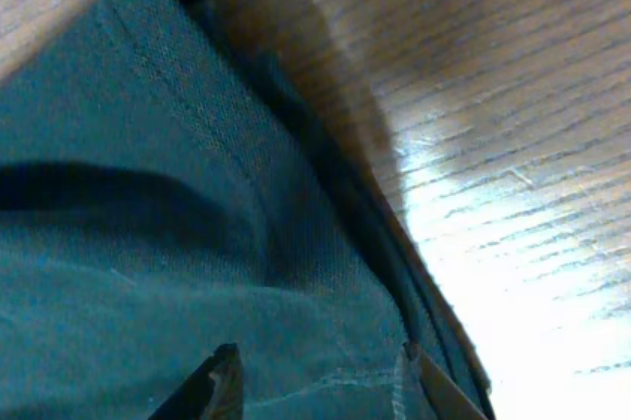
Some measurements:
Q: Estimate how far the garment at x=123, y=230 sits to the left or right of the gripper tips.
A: Something like 5.7 centimeters to the left.
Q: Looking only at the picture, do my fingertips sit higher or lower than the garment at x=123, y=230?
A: In the picture, the fingertips appear lower than the garment at x=123, y=230.
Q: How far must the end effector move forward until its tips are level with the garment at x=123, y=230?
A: Looks like 5.1 centimeters.
